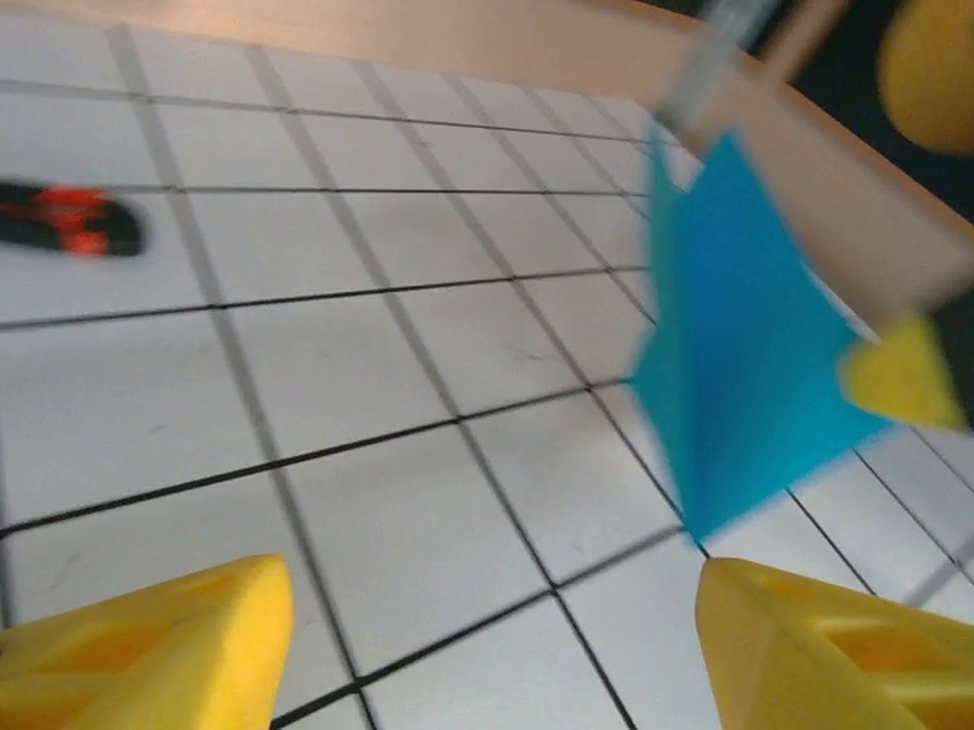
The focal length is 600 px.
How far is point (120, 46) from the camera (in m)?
0.44
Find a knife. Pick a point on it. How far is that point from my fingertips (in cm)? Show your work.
Where the fingertips would meet: at (493, 587), depth ≈ 9.4 cm
Knife: at (69, 221), depth ≈ 29.4 cm
Forward = object depth - fingertip depth = 29.4 - 9.4 = 20.0 cm
Right of the fingertips ≈ -20.6 cm
Down from the fingertips ≈ -10.7 cm
Distance = √(forward² + right² + down²) = √(20.0² + (-20.6)² + (-10.7)²) = 30.6 cm
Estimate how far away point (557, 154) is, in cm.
59.4
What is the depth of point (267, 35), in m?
0.51
